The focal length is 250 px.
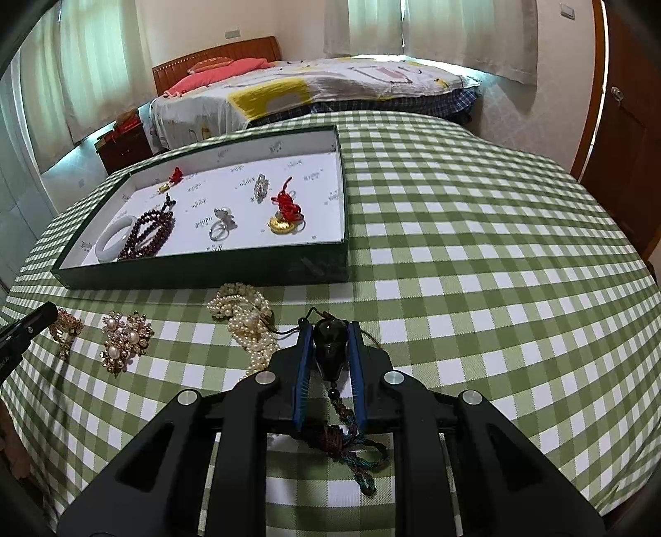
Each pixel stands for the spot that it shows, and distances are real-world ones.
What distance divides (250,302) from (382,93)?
874 mm

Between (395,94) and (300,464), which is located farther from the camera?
(395,94)

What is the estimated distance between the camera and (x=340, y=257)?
0.143 meters

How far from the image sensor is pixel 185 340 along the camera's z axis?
0.139 m

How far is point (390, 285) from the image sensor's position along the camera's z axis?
15.8 cm

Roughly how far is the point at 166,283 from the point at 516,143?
1.758 m

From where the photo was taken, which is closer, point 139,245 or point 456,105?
point 139,245

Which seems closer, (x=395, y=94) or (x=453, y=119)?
(x=395, y=94)

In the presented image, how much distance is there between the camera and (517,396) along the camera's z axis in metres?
0.099

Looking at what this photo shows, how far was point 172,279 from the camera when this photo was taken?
15.9 cm

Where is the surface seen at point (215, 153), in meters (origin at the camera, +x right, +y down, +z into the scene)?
(-0.153, -0.150, 0.290)

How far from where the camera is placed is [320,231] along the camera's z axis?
0.195m

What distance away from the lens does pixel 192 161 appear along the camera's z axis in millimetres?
293

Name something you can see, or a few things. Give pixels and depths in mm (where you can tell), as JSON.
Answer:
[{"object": "gold pearl brooch", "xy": [123, 340], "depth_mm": 126}, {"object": "ring", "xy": [220, 225]}, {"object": "dark pendant", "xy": [329, 349], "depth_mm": 113}, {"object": "tray", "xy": [206, 270], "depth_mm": 151}, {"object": "pearl strand", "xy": [248, 326]}]

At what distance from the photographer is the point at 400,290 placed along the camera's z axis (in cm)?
15.5

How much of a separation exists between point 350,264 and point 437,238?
0.238ft

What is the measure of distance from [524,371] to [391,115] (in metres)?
0.511

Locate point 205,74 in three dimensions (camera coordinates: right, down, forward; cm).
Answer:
(-102.7, -156.7, 145.1)
